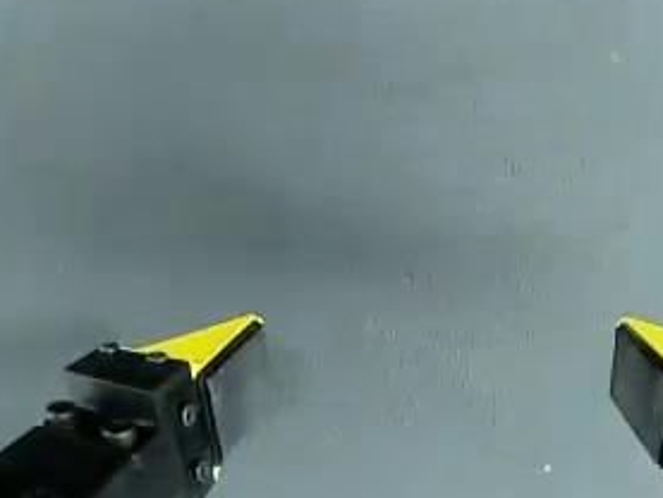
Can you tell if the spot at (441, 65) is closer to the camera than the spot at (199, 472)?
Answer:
Nope.
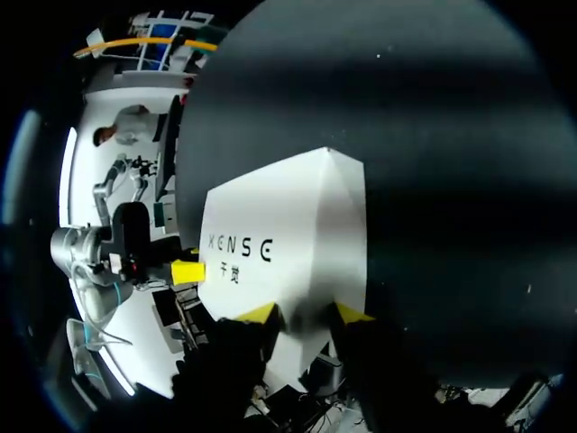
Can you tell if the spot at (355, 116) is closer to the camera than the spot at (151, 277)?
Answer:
Yep.
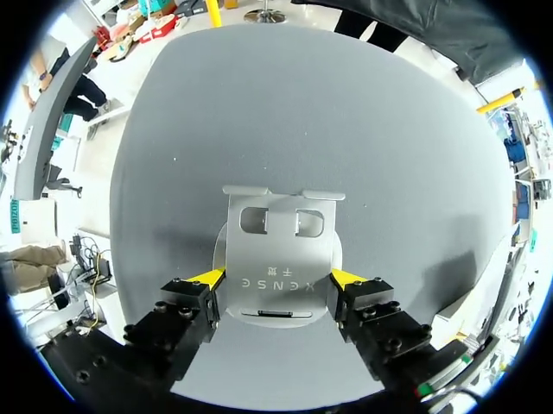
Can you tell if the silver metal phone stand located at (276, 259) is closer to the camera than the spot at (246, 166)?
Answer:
Yep.
